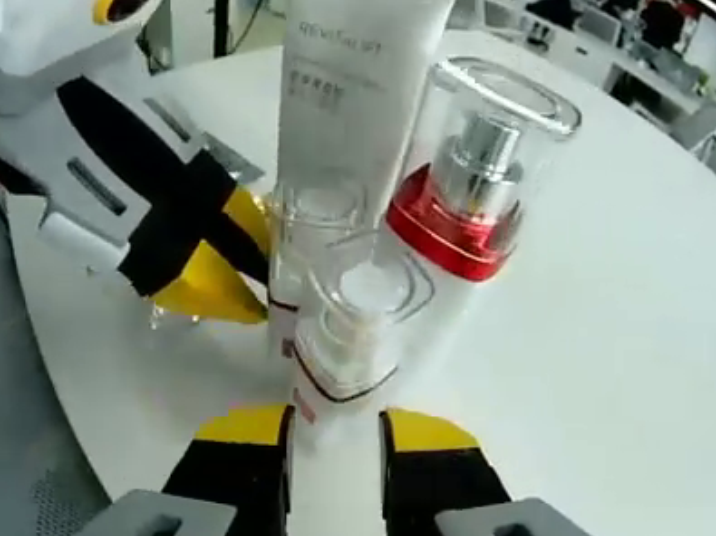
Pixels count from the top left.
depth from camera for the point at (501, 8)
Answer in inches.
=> Approximately 76.7 inches
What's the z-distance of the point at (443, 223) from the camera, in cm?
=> Approximately 10.1 centimeters
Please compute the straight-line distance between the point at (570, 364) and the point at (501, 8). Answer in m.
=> Approximately 2.571 meters
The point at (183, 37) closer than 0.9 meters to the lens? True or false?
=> False
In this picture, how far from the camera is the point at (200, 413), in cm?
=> Approximately 17.3 centimeters
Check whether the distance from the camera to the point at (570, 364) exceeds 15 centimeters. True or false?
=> True
